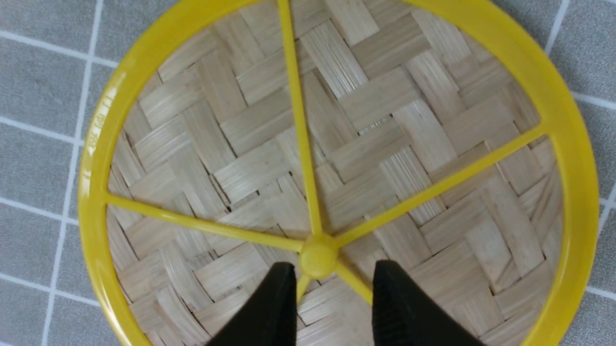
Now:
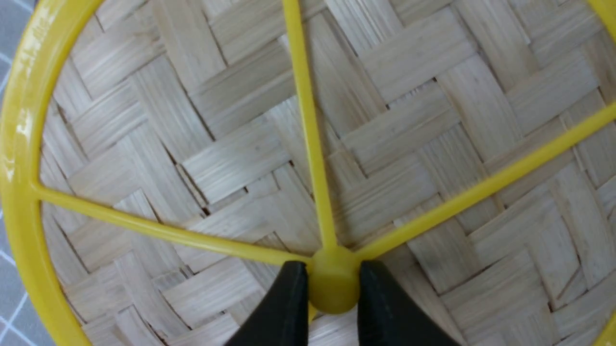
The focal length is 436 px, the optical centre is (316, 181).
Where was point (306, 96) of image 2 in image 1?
moved
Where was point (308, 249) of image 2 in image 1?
moved
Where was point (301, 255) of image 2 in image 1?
moved
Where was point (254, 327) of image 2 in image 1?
on the gripper
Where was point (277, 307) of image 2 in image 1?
on the gripper
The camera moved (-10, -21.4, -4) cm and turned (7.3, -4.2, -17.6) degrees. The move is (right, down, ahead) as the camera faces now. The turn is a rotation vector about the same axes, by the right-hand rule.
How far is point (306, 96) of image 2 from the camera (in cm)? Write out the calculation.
In image 1: it moved, so can't triangulate
Estimated depth: about 12.3 cm
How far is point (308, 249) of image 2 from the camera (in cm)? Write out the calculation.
In image 1: it moved, so can't triangulate
Estimated depth: about 12.9 cm
